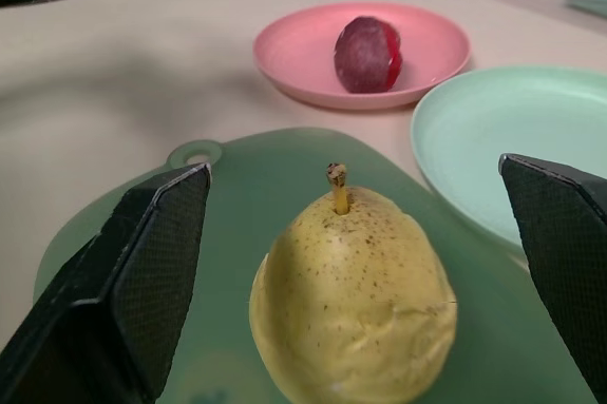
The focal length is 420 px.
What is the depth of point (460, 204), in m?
0.235
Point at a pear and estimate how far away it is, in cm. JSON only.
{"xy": [352, 282], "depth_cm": 11.6}
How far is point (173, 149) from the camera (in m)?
0.295
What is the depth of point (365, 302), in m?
0.116
